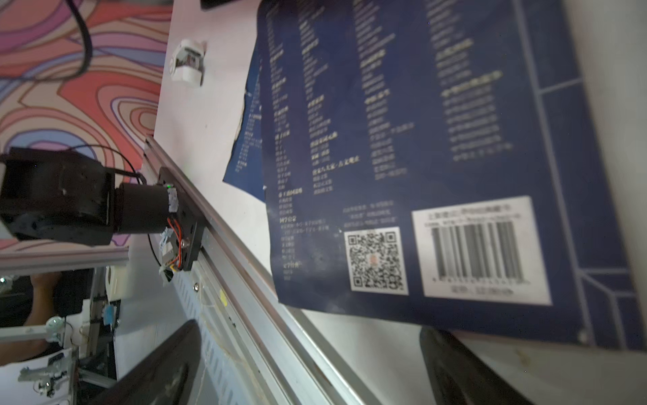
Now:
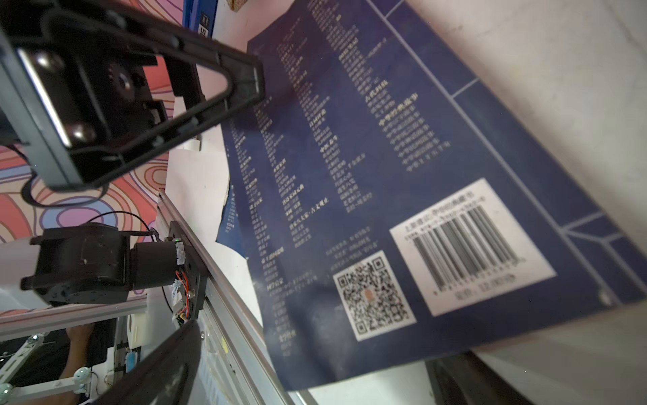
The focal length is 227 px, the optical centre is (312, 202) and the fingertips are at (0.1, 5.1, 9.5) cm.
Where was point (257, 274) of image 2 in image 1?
[273, 204]
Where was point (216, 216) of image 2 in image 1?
[221, 156]
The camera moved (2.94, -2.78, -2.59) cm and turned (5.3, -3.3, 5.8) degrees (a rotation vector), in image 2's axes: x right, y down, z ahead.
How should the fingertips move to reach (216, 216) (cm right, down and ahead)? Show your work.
In image 1: (221, 156)
Lens distortion: small, but non-square pixels can throw off triangulation
Depth ~ 28.5 cm
Right of the camera = (x - centre x) * depth / focal length = (216 - 312) * 28.5 / 227 = -12.1 cm
Down from the camera = (y - centre y) * depth / focal length = (216 - 202) * 28.5 / 227 = 1.8 cm
Offset = (right, down, depth) - fingertips = (-12.1, 1.8, 28.5) - (0.1, 5.1, 9.5) = (-12.2, -3.3, 19.0) cm
Between the fingers? no
